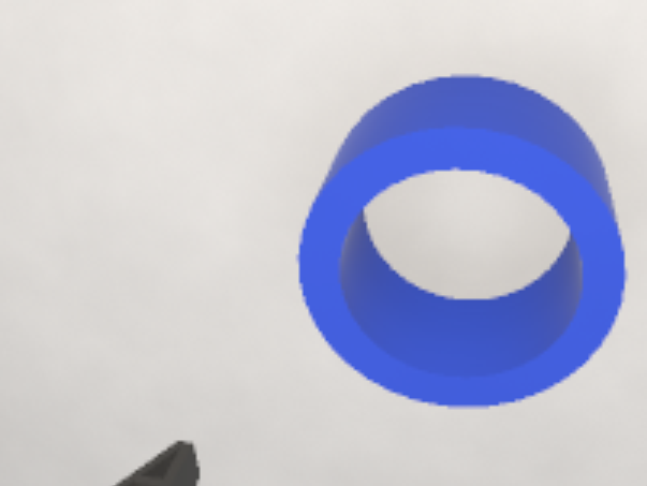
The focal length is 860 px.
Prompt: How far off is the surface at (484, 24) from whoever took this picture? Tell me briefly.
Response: Approximately 27.1 cm.

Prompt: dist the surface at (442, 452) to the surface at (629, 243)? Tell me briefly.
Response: Approximately 12.7 cm.

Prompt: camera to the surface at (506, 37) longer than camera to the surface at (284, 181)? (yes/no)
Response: No.

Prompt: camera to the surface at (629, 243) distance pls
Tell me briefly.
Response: Around 29.8 cm.

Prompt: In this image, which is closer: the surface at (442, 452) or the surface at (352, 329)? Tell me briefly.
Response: The surface at (352, 329) is the nearer one.

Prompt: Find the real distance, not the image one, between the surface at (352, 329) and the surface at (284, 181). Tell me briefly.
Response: 6.5 cm or so.

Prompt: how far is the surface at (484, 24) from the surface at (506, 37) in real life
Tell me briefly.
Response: My estimate is 0.9 cm.

